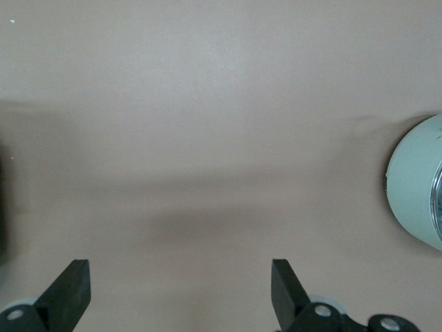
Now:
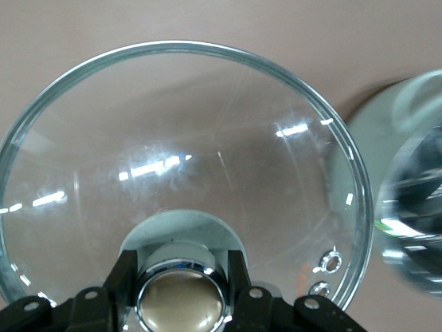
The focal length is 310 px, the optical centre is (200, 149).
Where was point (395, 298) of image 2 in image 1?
[416, 290]
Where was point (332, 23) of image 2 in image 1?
[405, 63]
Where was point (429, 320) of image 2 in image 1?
[441, 317]
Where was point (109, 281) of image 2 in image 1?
on the gripper
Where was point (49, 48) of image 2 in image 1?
[211, 34]
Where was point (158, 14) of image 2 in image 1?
[292, 30]
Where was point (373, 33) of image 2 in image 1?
[432, 76]
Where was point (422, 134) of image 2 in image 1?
out of view
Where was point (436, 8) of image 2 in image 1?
out of view
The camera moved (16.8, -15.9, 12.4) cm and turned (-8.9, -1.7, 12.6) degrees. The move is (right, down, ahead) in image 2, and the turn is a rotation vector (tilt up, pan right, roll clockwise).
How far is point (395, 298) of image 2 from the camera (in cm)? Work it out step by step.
Match in image 1: (416, 290)
Lens distortion: small
With the camera's turn undone = (416, 290) rotated by (8.9, 1.7, -12.6) degrees = (440, 189)
Disparity in y = 189 - 298 = -109 px
Pixels from centre = 189 - 149 = 40 px
Depth = (focal length × move down - pixels from centre × move ahead) / disparity = (310 × (-15.9) - 40 × 12.4) / (-109) = (-4929 - 496) / (-109) = -5425 / (-109) = 49.8 cm
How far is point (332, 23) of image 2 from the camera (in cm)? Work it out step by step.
Match in image 1: (405, 63)
Lens distortion: small
With the camera's turn undone = (405, 63) rotated by (8.9, 1.7, -12.6) degrees = (402, -43)
Disparity in x = 402 - 332 = 70 px
Pixels from centre = 402 - 200 = 202 px
Depth = (focal length × move right - pixels from centre × move ahead) / disparity = (310 × 16.8 - 202 × 12.4) / 70 = (5208 - 2504.8) / 70 = 2703.2 / 70 = 38.6 cm
